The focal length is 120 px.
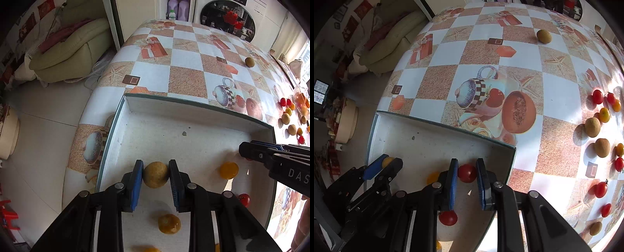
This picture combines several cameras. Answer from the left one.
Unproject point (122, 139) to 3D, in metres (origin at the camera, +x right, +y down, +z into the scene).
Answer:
(-0.041, 0.008, 0.141)

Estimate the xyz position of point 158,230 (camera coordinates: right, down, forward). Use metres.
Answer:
(0.003, 0.110, 0.101)

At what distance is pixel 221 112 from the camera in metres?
0.121

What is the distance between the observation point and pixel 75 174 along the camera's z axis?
0.123 m

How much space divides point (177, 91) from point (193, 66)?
75 millimetres

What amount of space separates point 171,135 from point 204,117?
4.6 cm

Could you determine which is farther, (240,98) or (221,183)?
(240,98)

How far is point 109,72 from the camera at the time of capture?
18.0cm

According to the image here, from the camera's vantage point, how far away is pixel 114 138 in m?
0.121

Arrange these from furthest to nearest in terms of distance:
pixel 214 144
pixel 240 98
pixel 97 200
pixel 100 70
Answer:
pixel 100 70, pixel 240 98, pixel 214 144, pixel 97 200

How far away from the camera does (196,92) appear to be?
0.551ft

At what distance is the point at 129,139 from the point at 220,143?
0.113 m

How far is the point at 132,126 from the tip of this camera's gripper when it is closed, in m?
0.054

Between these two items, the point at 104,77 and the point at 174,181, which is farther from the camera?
the point at 104,77

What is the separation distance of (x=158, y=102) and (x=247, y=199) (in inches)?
6.16

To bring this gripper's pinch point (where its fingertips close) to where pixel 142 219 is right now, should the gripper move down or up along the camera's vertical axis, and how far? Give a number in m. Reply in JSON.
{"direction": "down", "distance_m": 0.062}

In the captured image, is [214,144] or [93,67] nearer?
[214,144]

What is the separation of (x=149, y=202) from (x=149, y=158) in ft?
0.162

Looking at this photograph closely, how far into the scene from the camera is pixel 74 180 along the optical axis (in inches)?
4.75

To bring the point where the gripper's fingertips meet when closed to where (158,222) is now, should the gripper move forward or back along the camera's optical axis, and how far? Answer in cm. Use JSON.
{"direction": "back", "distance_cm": 3.4}

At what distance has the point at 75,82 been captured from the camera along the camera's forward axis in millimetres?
942

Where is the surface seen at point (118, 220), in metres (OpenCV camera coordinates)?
(-0.020, 0.046, 0.048)

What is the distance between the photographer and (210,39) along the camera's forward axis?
240 millimetres

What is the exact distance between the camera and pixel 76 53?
55.5 centimetres

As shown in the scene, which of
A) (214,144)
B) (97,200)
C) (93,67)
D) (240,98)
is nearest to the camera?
(97,200)

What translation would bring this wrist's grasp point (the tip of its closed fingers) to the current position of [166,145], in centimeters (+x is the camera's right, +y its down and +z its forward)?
(1.2, -2.0, 0.7)

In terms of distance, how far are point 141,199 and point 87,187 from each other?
70mm
